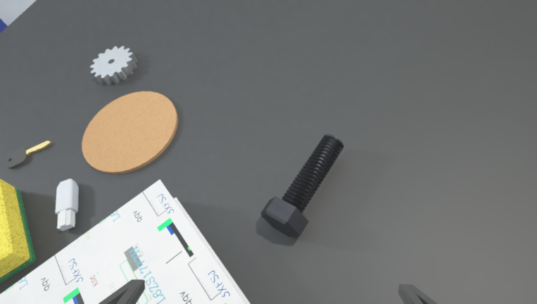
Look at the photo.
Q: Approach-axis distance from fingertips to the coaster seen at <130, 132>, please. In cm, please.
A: Looks like 22.8 centimeters.
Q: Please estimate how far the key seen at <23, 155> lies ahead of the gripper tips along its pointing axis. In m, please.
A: Roughly 0.232 meters ahead of the tips.
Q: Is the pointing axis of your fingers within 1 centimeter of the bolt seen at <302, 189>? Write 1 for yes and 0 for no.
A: 0
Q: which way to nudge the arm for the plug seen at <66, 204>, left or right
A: Left, I think.
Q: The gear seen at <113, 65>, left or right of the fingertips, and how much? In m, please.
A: Roughly 0.185 meters to the left for the gear seen at <113, 65>.
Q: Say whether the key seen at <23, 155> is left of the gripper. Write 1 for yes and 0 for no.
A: 1
